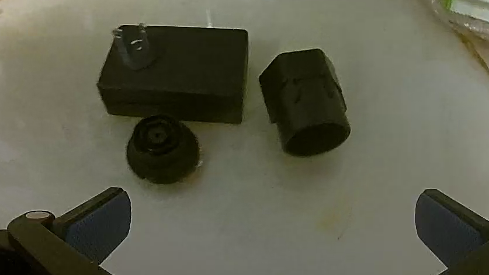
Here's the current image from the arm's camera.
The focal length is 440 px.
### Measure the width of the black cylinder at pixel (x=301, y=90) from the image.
1.6in

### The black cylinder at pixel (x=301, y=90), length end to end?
2.3in

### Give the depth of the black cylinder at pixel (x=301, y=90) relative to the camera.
9.1in

